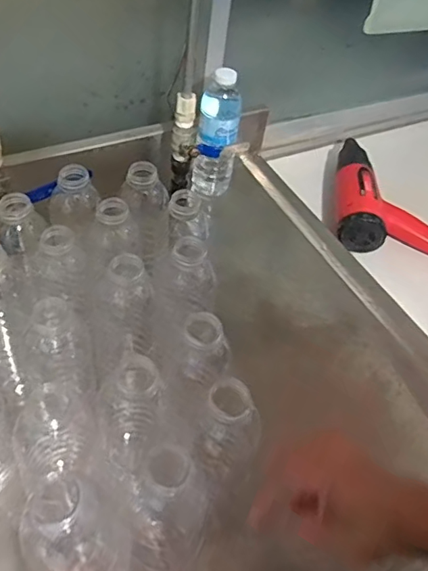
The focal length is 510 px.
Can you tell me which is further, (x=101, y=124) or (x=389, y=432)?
(x=101, y=124)

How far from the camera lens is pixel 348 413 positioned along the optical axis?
0.640 meters

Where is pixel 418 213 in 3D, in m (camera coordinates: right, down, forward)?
(0.398, -0.149, 1.006)

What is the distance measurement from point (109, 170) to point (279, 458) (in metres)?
0.473

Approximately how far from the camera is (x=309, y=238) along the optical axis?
0.774 metres

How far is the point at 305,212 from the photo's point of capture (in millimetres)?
800

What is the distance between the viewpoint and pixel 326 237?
764 millimetres

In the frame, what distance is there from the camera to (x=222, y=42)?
70.9cm

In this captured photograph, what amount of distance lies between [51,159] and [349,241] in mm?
460

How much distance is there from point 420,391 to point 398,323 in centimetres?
8.6

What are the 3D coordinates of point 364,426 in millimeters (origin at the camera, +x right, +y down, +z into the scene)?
(167, 147, 636)

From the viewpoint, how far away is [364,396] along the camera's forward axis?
2.110ft

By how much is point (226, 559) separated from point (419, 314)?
0.495 m

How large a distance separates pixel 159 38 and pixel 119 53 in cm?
6.5

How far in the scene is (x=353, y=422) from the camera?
63.8 cm

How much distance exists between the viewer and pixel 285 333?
2.185 ft

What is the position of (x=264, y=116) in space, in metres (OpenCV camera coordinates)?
(0.083, -0.284, 0.812)

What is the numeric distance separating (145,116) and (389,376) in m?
0.517

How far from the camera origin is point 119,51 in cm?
69.8
